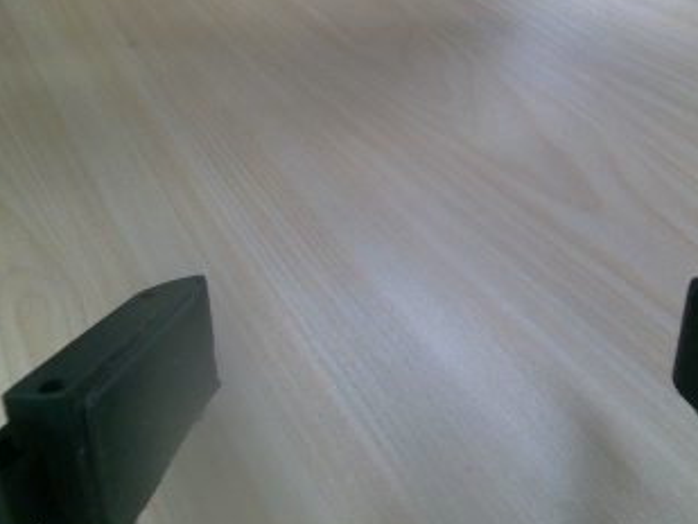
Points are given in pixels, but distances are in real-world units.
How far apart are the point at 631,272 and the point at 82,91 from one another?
0.769 ft

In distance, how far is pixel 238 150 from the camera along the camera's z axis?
0.636ft

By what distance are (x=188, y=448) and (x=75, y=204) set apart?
107 millimetres

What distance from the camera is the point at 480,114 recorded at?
185mm

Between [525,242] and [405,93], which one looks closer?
[525,242]

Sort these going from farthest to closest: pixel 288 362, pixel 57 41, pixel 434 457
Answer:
pixel 57 41 → pixel 288 362 → pixel 434 457

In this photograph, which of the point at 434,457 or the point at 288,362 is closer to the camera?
the point at 434,457

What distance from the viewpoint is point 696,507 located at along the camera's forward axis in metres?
0.107

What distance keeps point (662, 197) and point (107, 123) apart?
0.710ft

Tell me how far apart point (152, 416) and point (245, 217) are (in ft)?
0.361

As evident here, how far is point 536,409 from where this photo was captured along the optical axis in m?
0.125

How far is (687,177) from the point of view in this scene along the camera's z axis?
0.509ft

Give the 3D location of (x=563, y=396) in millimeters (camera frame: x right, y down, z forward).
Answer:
(57, 36, 126)

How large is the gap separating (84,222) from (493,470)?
6.32 inches

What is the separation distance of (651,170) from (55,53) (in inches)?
10.57

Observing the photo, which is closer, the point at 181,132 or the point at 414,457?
the point at 414,457

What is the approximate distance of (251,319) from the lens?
0.154 metres

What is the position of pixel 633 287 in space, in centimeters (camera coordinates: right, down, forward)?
(8.5, 0.8, 13.8)

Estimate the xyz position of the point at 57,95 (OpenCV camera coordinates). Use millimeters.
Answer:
(-128, -73, 230)

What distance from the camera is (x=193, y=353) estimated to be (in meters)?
0.082

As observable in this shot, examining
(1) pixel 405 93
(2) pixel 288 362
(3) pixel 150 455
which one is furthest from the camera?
(1) pixel 405 93

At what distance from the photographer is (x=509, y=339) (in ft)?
0.448

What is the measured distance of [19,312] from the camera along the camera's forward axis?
0.554 feet
